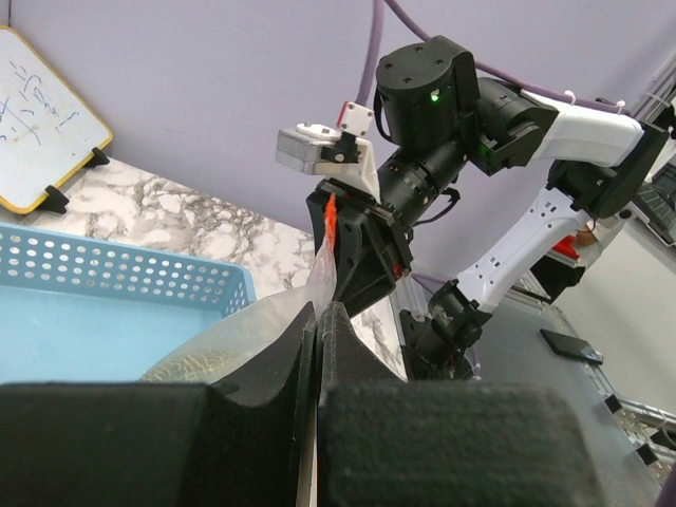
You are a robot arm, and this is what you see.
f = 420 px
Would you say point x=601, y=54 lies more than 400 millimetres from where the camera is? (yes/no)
Yes
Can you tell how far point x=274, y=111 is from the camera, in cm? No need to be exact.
Approx. 75 centimetres
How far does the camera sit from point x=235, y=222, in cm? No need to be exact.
Approx. 76 centimetres
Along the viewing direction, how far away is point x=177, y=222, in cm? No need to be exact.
Approx. 69 centimetres
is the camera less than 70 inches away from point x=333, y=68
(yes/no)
Yes
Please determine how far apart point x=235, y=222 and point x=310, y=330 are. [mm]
Approx. 683 millimetres
